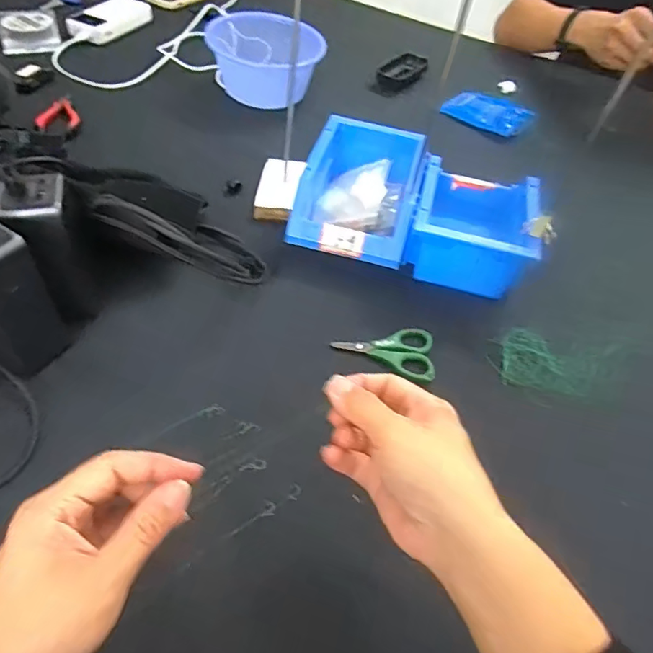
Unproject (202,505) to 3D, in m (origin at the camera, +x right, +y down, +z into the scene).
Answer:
(-0.092, 0.134, 0.378)

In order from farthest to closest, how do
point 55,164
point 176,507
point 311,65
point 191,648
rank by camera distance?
point 311,65, point 55,164, point 191,648, point 176,507

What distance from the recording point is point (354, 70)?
834 millimetres

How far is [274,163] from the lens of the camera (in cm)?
65.9

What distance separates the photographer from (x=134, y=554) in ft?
0.804

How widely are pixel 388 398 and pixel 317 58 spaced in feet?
2.079

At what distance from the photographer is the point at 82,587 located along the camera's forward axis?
0.749ft

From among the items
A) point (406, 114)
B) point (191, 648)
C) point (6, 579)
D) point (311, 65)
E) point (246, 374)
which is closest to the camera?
point (6, 579)

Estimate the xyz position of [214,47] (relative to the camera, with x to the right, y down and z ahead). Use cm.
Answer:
(-16.9, -42.1, 76.3)

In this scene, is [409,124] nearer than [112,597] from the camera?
No

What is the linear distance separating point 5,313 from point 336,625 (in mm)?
349

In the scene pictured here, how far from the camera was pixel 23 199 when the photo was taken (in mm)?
402

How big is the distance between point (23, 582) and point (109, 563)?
35 millimetres

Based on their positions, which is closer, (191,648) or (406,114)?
(191,648)

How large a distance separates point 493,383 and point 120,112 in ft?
2.467

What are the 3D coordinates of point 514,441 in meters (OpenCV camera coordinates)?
(0.340, 0.207, 0.913)

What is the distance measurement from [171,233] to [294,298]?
0.189 metres

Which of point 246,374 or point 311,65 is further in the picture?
point 311,65

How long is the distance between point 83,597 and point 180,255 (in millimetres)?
312

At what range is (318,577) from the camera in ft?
1.182

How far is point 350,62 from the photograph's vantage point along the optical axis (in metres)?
0.828

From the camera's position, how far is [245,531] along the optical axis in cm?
37.2

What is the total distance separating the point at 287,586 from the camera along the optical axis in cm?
35.8
